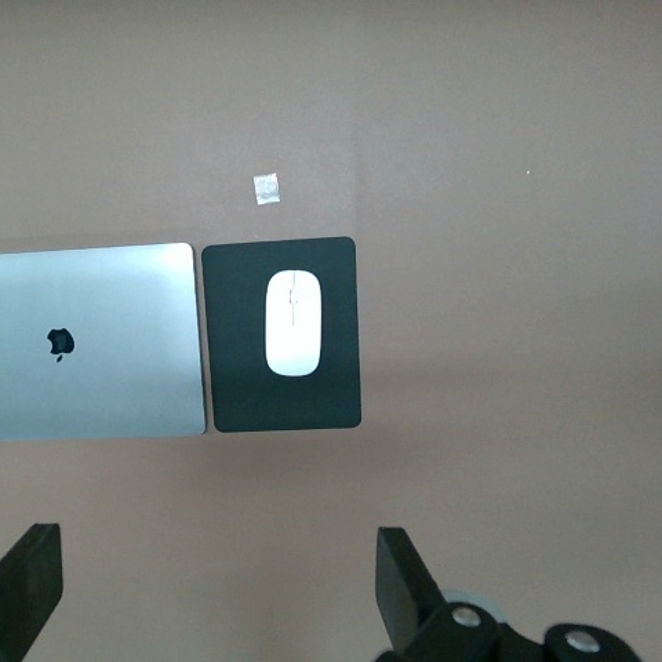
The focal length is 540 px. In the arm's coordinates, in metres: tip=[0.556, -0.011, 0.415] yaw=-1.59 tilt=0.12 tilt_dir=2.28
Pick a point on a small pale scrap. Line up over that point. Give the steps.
Small pale scrap: pixel (266, 182)
Where the gripper would land: (279, 329)
Error right in the image ≈ -0.011 m
Error up in the image ≈ 0.154 m
Image right, in the arm's axes = (cos(yaw), sin(yaw)) = (cos(-1.59), sin(-1.59)) = (-0.019, -1.000)
Image up, in the arm's axes = (-sin(yaw), cos(yaw)) = (1.000, -0.019)
Move = error right · image right + error up · image up = -0.011 · (-0.019, -1.000) + 0.154 · (1.000, -0.019) = (0.154, 0.008) m
Target = tip + move = (0.556, -0.011) + (0.154, 0.008) = (0.710, -0.003) m
Distance to move = √(0.154² + 0.008²) = 0.154 m
Lined up before the move (within 0.02 m)? 0.154 ≥ 0.02, so no
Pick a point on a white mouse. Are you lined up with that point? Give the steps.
White mouse: pixel (294, 290)
Where the gripper would land: (279, 329)
Error right in the image ≈ 0.017 m
Error up in the image ≈ 0.041 m
Image right, in the arm's axes = (cos(yaw), sin(yaw)) = (cos(-1.59), sin(-1.59)) = (-0.019, -1.000)
Image up, in the arm's axes = (-sin(yaw), cos(yaw)) = (1.000, -0.019)
Move = error right · image right + error up · image up = 0.017 · (-0.019, -1.000) + 0.041 · (1.000, -0.019) = (0.041, -0.018) m
Target = tip + move = (0.556, -0.011) + (0.041, -0.018) = (0.597, -0.029) m
Distance to move = √(0.041² + (-0.018)²) = 0.045 m
Lined up (within 0.02 m)? 0.045 ≥ 0.02, so no
